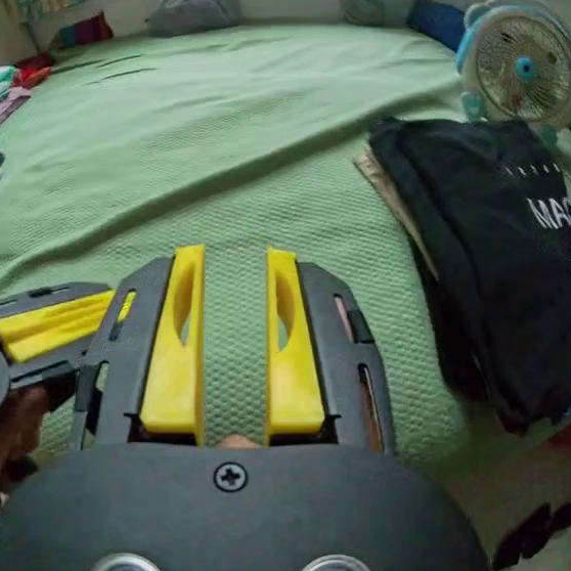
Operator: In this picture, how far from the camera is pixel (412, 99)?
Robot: Pixel (412, 99) lies at roughly 43.9 cm from the camera.
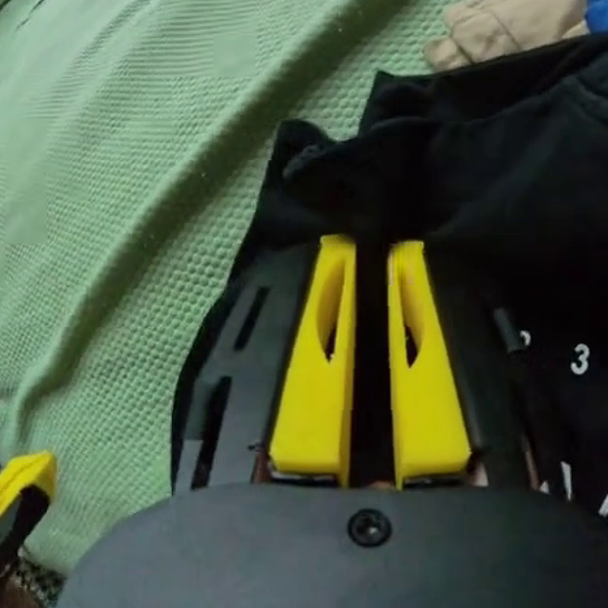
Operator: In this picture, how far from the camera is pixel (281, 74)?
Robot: Pixel (281, 74) lies at roughly 19.1 cm from the camera.
